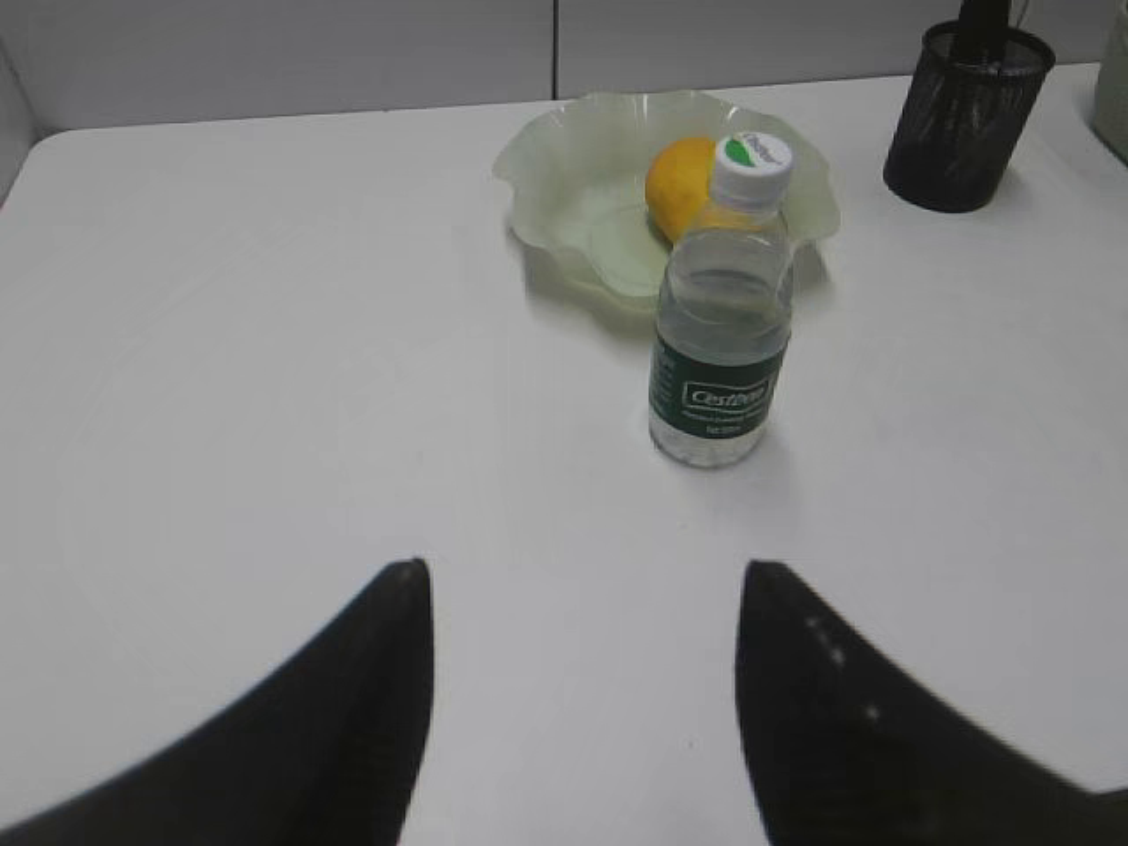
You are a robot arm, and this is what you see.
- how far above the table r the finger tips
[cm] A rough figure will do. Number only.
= 24
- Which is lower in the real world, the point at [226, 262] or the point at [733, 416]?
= point at [226, 262]
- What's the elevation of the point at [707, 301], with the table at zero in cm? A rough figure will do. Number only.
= 11
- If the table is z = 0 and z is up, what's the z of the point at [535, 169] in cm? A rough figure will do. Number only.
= 4
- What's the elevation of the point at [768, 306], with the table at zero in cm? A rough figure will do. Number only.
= 11
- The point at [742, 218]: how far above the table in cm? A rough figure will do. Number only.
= 15
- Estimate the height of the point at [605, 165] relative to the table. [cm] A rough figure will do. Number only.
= 2
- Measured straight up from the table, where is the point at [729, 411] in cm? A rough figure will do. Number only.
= 5
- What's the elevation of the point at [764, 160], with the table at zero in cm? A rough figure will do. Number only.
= 17
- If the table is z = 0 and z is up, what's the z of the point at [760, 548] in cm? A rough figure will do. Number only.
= 0
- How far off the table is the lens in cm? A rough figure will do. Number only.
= 35
